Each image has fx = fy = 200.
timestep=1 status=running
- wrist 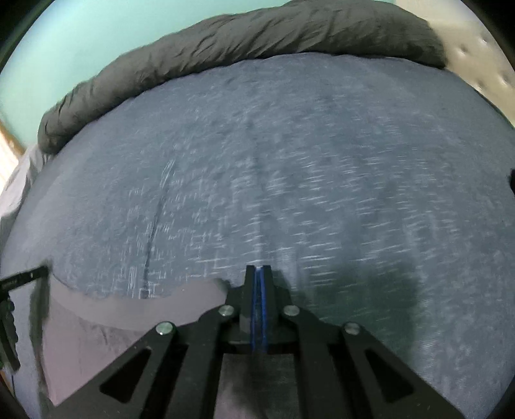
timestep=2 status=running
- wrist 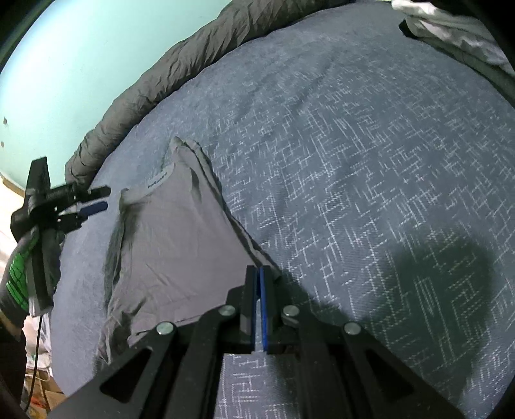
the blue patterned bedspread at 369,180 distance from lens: 12.9 cm
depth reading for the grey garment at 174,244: 20.1 cm
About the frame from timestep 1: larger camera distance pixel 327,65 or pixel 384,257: Pixel 327,65
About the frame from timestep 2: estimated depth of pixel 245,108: 26.1 cm
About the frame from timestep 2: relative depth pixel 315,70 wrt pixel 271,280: 12.5 cm
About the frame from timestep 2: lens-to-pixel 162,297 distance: 18.0 cm
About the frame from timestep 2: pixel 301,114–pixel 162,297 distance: 24.5 cm
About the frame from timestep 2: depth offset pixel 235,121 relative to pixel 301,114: 5.8 cm
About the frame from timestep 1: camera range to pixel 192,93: 37.7 cm
